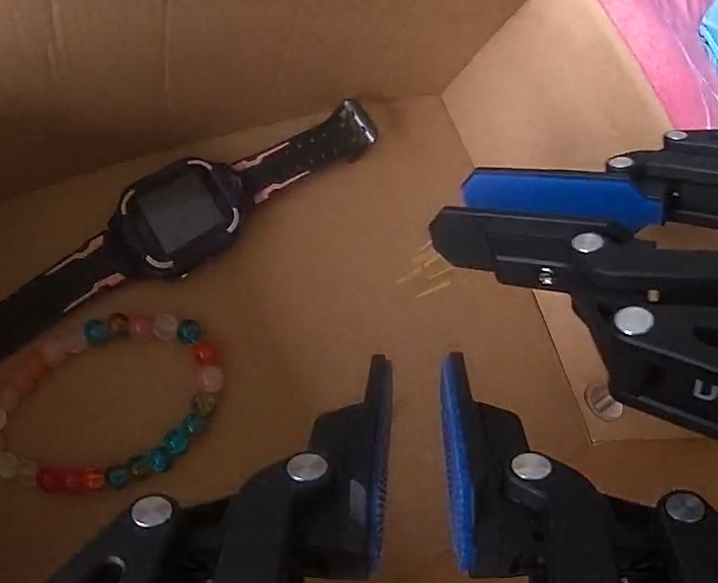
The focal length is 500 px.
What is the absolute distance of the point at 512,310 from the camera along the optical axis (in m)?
0.241

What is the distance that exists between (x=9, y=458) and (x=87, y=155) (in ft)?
0.399

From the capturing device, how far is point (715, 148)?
0.114m

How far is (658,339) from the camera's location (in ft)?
0.244

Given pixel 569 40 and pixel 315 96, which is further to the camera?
pixel 315 96

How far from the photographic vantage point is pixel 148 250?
0.571 feet

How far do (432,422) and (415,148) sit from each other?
0.437 feet

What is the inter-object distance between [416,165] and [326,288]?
0.262 ft

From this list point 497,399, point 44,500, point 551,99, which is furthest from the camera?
point 497,399

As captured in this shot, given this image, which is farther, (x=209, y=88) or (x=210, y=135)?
(x=210, y=135)

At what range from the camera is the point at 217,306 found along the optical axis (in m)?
0.192

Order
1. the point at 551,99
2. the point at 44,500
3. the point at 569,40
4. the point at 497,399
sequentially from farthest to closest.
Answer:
the point at 497,399 > the point at 551,99 > the point at 569,40 > the point at 44,500

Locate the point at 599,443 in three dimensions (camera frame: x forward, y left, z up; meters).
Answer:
(0.234, -0.125, -0.083)

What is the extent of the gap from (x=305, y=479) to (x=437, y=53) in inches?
7.74

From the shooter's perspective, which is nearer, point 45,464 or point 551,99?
point 45,464

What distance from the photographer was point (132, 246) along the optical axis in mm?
173

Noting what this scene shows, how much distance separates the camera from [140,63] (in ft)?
0.458

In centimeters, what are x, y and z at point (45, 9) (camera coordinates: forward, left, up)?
(9.9, 8.7, 7.3)

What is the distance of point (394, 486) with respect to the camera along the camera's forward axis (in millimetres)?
200

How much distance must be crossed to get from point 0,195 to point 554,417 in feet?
0.903

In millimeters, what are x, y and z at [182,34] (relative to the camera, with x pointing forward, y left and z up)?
(137, 58, 80)

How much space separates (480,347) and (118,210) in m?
0.169

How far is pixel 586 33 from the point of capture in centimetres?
16.3
